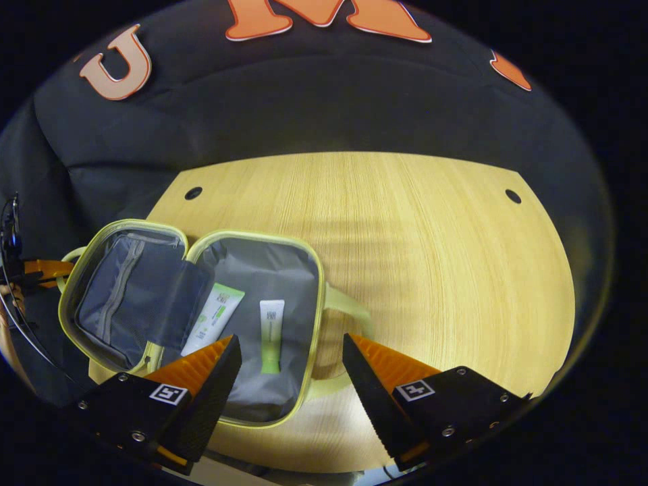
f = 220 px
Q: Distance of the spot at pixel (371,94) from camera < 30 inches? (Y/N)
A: Y
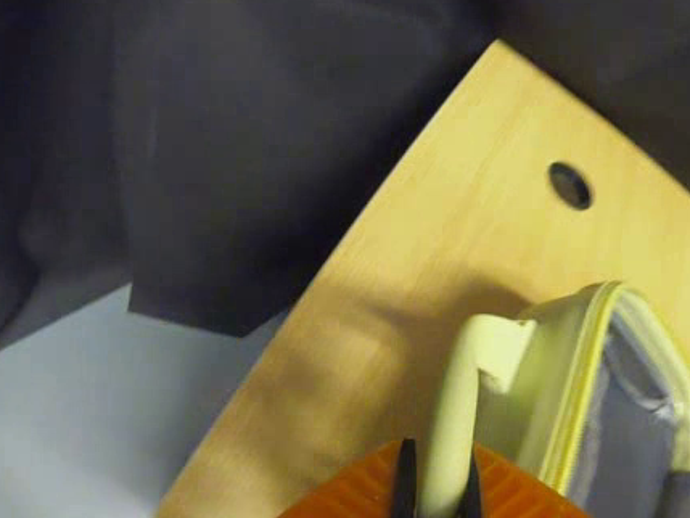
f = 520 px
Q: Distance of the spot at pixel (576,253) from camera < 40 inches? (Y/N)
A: Y
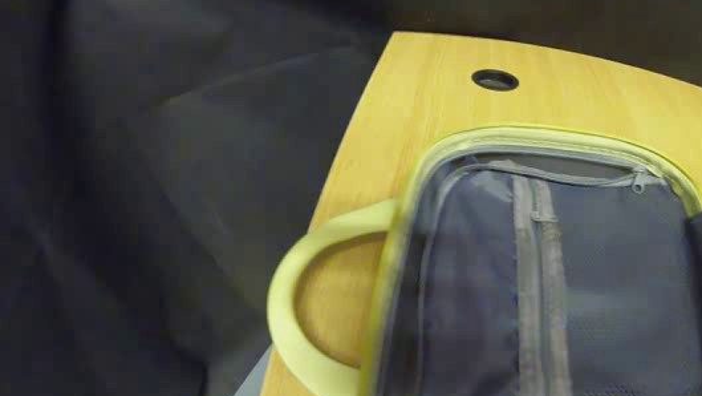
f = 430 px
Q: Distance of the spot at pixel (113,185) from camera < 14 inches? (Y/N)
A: N
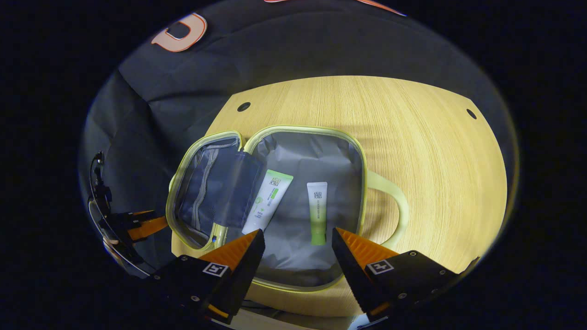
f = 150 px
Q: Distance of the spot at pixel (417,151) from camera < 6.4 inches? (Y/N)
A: N
